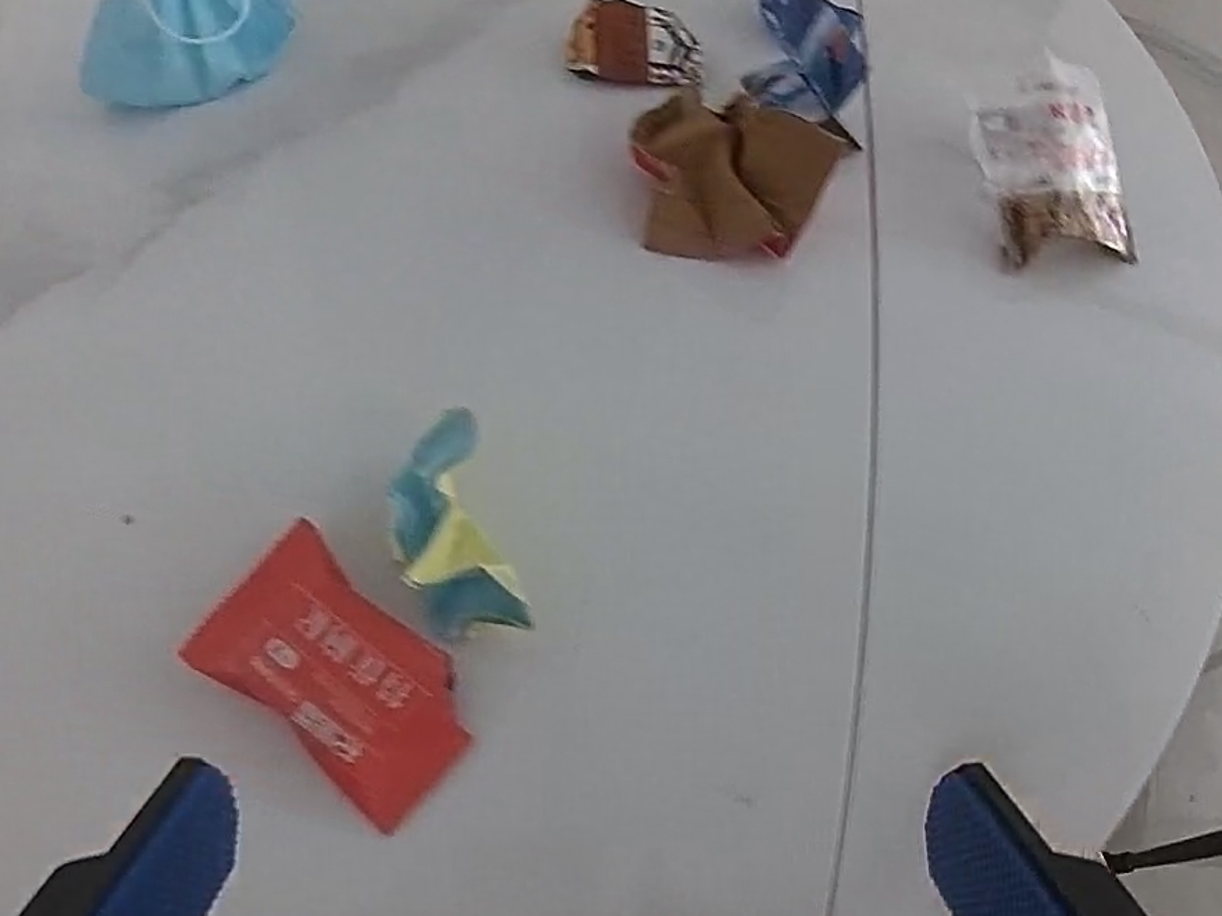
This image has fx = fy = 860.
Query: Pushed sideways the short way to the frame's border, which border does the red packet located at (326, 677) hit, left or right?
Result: left
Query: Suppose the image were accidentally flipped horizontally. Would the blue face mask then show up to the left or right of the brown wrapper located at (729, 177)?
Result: right
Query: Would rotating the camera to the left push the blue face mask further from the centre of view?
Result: no
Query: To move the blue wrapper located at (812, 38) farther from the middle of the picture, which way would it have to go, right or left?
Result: right
